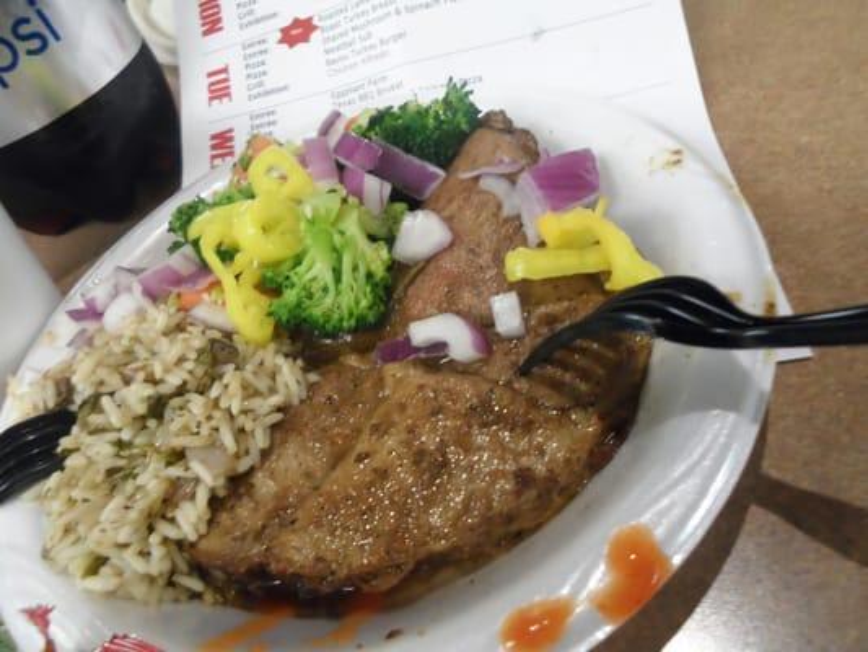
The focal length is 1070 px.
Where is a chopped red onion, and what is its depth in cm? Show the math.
Pixel: (556, 186)
Edge pixels: (521, 214), (595, 157)
Size in pixels = sqrt((595 - 521)^2 + (214 - 157)^2) = 93 px
Physical size ≈ 2.7 cm
Depth = focal length * physical size / size in pixels = 1070 * 2.7 / 93 = 31.1 cm
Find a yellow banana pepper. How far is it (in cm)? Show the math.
Pixel: (582, 250)
Edge pixels: (510, 251), (658, 268)
Size in pixels = sqrt((658 - 510)^2 + (268 - 251)^2) = 149 px
Physical size ≈ 4.1 cm
Depth = focal length * physical size / size in pixels = 1070 * 4.1 / 149 = 29.4 cm
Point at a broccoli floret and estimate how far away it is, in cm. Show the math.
Pixel: (331, 277)
Edge pixels: (293, 328), (363, 229)
Size in pixels = sqrt((363 - 293)^2 + (328 - 229)^2) = 121 px
Physical size ≈ 3.7 cm
Depth = focal length * physical size / size in pixels = 1070 * 3.7 / 121 = 32.7 cm
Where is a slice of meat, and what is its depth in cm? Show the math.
Pixel: (434, 481)
Edge pixels: (264, 566), (590, 413)
Size in pixels = sqrt((590 - 264)^2 + (566 - 413)^2) = 360 px
Physical size ≈ 9.4 cm
Depth = focal length * physical size / size in pixels = 1070 * 9.4 / 360 = 27.9 cm
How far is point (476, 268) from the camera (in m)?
0.32
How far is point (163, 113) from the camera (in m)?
0.44
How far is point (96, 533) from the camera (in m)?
0.29
